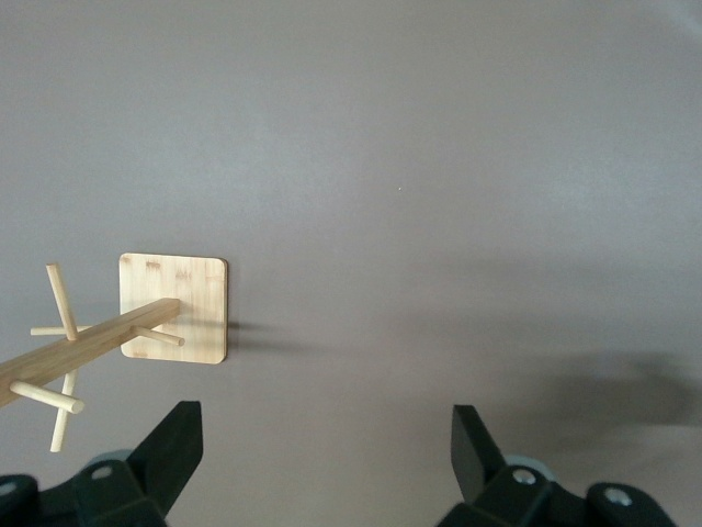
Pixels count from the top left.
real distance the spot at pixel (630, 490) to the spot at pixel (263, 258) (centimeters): 56
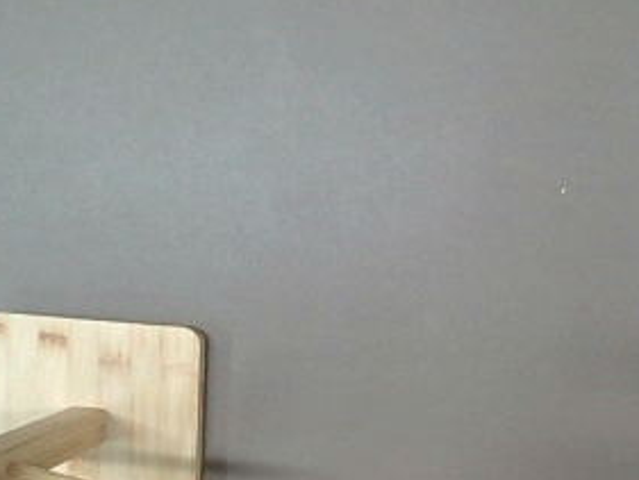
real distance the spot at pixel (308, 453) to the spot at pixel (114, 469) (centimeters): 14
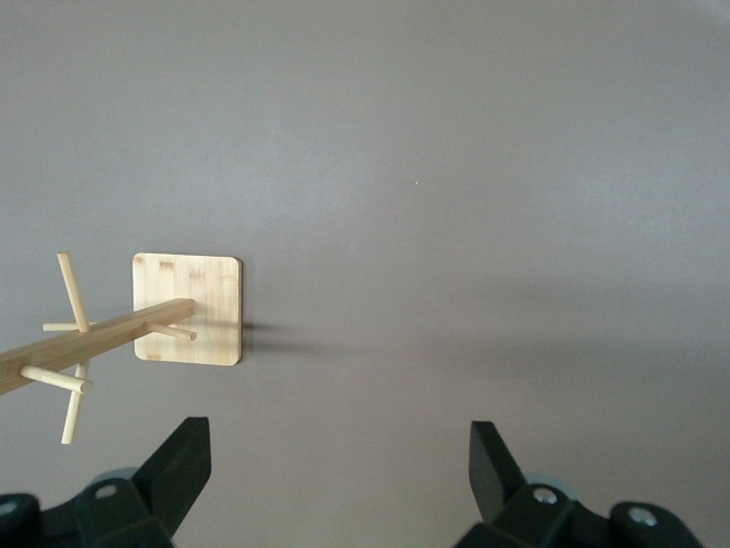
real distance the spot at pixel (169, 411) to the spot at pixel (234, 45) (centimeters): 54
